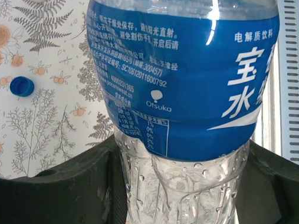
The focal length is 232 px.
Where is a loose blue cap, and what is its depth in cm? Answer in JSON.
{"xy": [22, 86], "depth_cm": 35.5}
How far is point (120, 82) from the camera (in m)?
0.069
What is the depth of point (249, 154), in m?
0.095
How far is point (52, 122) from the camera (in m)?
0.352
